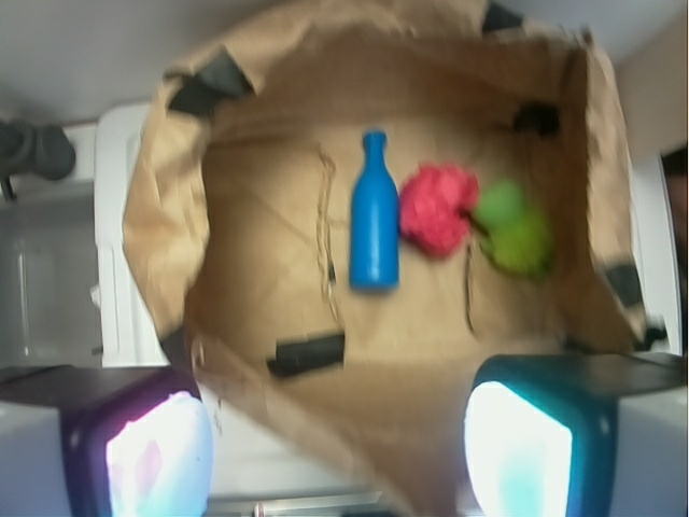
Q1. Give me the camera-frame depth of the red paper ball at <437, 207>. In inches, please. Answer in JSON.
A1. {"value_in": 8.6}

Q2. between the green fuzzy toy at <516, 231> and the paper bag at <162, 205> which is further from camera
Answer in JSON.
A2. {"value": "green fuzzy toy"}

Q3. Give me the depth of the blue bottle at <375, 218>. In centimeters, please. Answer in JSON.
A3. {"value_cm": 23.1}

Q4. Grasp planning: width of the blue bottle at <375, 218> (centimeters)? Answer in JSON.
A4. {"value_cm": 3.1}

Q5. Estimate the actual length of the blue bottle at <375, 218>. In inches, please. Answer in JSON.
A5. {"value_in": 4.5}

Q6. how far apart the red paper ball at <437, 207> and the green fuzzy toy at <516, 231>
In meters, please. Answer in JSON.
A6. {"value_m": 0.059}

